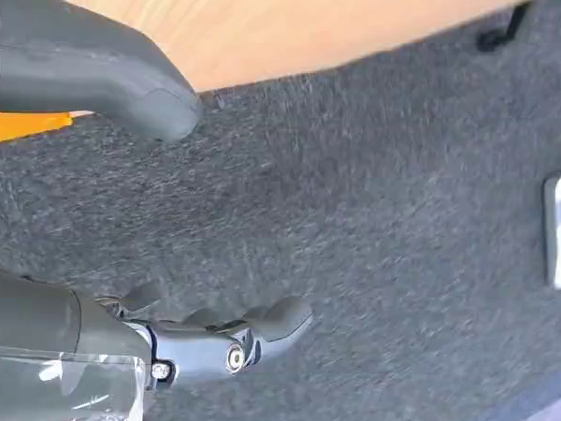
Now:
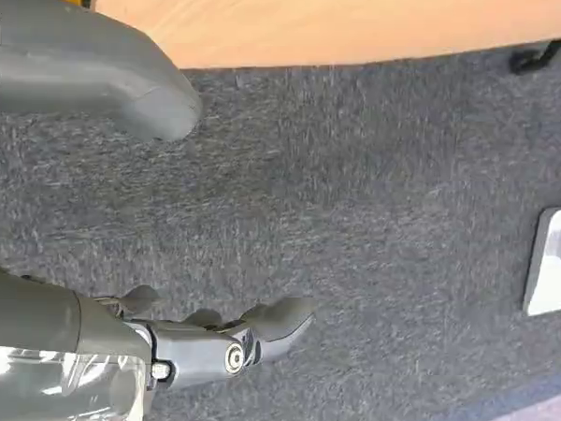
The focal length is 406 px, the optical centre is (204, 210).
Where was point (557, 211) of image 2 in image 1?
[560, 179]
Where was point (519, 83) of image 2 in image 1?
[491, 61]
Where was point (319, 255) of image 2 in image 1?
[331, 261]
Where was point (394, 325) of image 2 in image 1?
[421, 320]
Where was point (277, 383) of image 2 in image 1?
[313, 401]
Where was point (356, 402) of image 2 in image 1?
[399, 409]
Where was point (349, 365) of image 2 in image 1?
[384, 370]
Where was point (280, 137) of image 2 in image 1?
[270, 150]
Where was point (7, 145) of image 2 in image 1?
[5, 199]
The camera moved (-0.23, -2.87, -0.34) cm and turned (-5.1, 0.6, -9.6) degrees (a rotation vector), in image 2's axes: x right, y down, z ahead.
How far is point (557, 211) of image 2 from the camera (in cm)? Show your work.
In image 1: (560, 179)
Lens distortion: too large to triangulate
Depth by eye ≈ 120.3 cm
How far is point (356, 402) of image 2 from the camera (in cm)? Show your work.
In image 1: (399, 409)
Lens distortion: small
Without the rotation = (399, 409) rotated by (5.1, -0.6, 9.6) degrees = (355, 393)
Parallax in y = 393 - 402 = -9 px, too small to triangulate
Depth by eye ≈ 118.4 cm
